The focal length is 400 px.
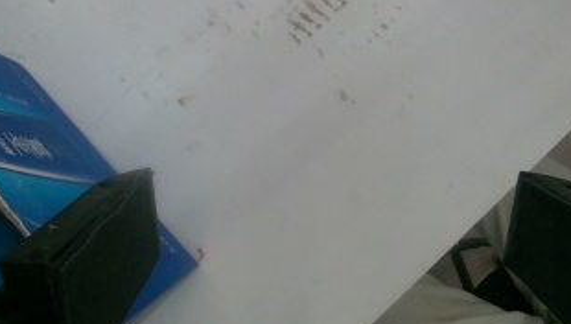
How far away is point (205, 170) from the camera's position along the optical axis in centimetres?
35.4

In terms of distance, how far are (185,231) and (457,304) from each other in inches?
13.56

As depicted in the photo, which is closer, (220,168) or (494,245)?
(220,168)

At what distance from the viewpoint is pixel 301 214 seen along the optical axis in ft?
1.150

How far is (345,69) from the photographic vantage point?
0.359 m

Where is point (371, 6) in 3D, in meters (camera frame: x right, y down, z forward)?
(0.078, -0.142, 0.362)

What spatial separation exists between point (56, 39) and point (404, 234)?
35.9cm

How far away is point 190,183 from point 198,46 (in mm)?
123

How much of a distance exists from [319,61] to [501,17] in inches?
6.81

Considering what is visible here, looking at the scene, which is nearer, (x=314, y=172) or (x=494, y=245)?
(x=314, y=172)

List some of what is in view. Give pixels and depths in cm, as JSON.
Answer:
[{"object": "box", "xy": [11, 150], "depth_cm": 23.2}]

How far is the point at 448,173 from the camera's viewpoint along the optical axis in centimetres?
35.1

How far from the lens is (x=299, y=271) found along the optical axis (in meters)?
0.347

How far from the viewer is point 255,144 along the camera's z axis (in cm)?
35.5

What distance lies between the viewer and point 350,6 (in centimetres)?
36.2

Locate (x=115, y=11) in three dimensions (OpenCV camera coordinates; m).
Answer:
(-0.156, -0.138, 0.365)

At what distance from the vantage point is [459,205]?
1.145 ft
